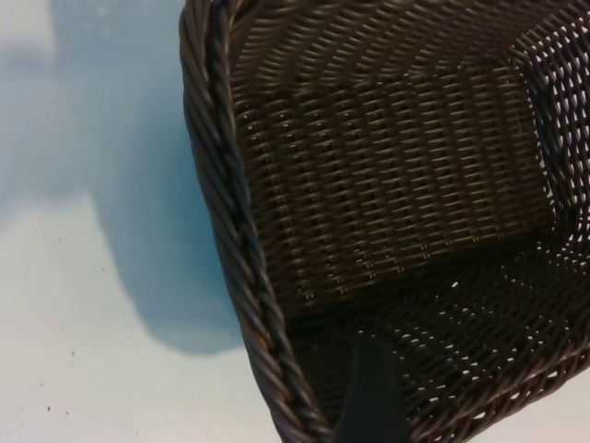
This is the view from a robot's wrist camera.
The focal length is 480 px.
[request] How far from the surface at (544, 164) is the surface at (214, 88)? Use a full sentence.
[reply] The real-world distance between the surface at (214, 88) and the surface at (544, 164) is approximately 202 millimeters.
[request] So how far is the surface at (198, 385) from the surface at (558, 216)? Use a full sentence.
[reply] A string stretched from the surface at (198, 385) to the surface at (558, 216) would measure 204 millimeters.
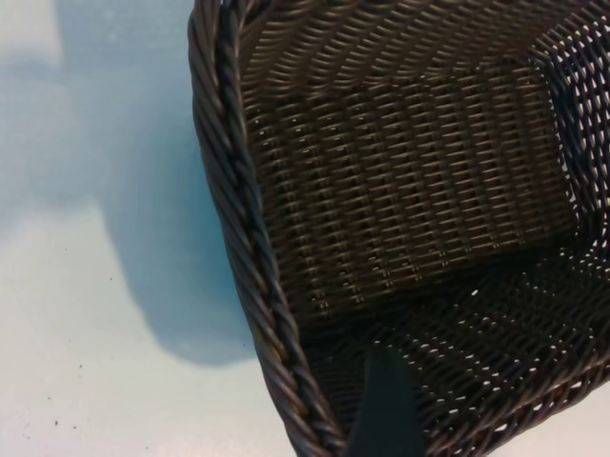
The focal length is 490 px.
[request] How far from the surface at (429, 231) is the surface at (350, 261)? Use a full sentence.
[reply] The real-world distance between the surface at (350, 261) and the surface at (429, 231) is approximately 42 millimeters.
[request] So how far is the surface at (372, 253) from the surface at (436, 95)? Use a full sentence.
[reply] A string stretched from the surface at (372, 253) to the surface at (436, 95) would measure 80 millimeters.
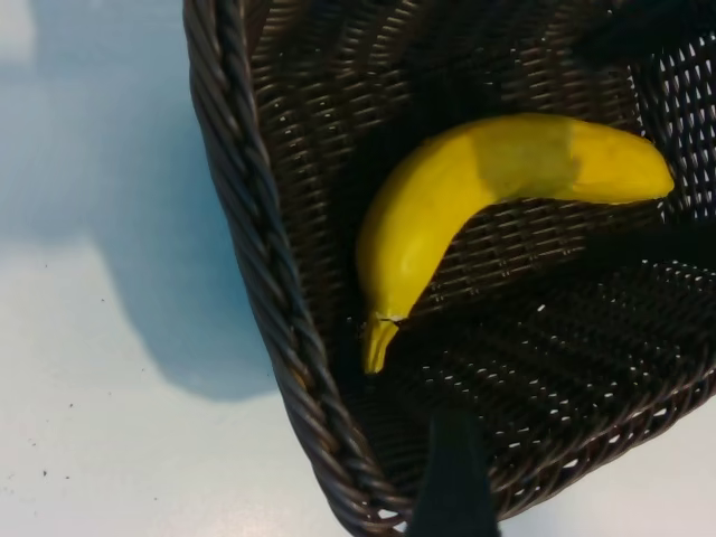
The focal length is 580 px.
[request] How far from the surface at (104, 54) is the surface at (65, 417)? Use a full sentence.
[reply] The real-world distance between the surface at (65, 417) and the surface at (104, 54) is approximately 108 millimeters.
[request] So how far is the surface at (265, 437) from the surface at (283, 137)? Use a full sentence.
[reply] A string stretched from the surface at (265, 437) to the surface at (283, 137) would measure 102 millimeters.
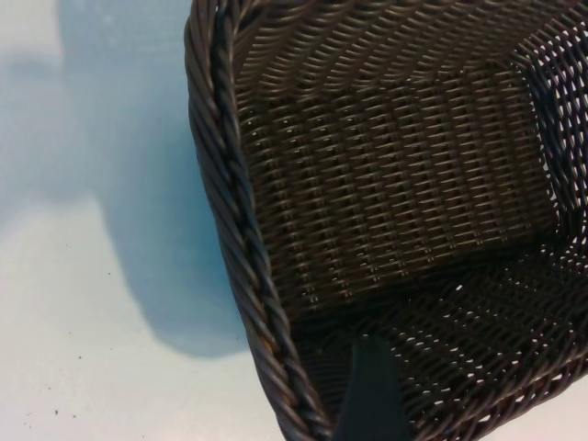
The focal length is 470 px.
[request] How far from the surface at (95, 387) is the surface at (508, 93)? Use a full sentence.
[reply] The real-world distance between the surface at (508, 93) and the surface at (95, 387) is approximately 236 millimeters.
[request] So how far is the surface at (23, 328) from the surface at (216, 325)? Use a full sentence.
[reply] A string stretched from the surface at (23, 328) to the surface at (216, 325) would measure 69 millimeters.
